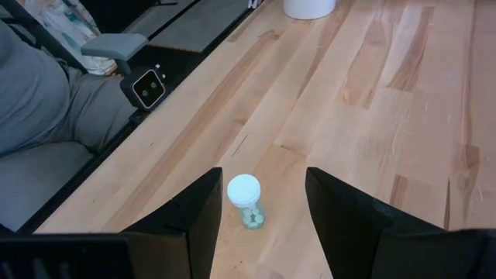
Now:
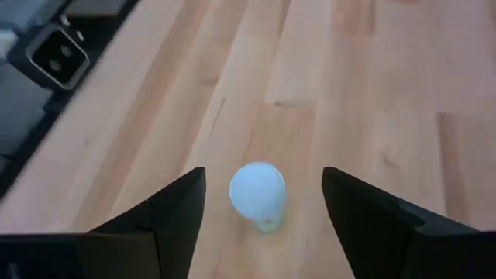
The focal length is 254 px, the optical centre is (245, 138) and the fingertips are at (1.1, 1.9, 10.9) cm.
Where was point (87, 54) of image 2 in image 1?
[165, 88]
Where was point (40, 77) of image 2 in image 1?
[134, 99]
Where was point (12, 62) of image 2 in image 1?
[122, 87]
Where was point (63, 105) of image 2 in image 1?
[142, 119]
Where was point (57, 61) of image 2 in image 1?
[147, 91]
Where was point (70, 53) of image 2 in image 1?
[155, 86]
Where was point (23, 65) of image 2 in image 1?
[127, 90]
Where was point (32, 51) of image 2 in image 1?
[134, 82]
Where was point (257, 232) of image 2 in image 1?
[243, 226]
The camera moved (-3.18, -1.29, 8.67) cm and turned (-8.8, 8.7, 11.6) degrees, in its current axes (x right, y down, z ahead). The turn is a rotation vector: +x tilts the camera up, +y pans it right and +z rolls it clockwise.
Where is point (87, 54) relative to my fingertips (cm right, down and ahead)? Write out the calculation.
Same point in image 1: (165, 88)
Lens distortion: small, but there's too little parallax to triangulate reliably
Estimated depth ≈ 26.2 cm
Right of the camera ≈ -16.6 cm
Down from the camera ≈ -8.8 cm
From the fingertips = (right, down, depth) - fingertips = (-16.6, -8.8, 26.2) - (1.1, 1.9, 10.9) = (-17.7, -10.7, 15.3) cm
Between the fingers? no
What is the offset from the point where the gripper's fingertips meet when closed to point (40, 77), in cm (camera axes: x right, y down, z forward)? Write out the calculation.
Same point in image 1: (134, 99)
Lens distortion: small, but there's too little parallax to triangulate reliably
Estimated depth ≈ 22.7 cm
Right of the camera ≈ -18.6 cm
Down from the camera ≈ -5.6 cm
From the fingertips = (right, down, depth) - fingertips = (-18.6, -5.6, 22.7) - (1.1, 1.9, 10.9) = (-19.7, -7.5, 11.8) cm
Between the fingers? no
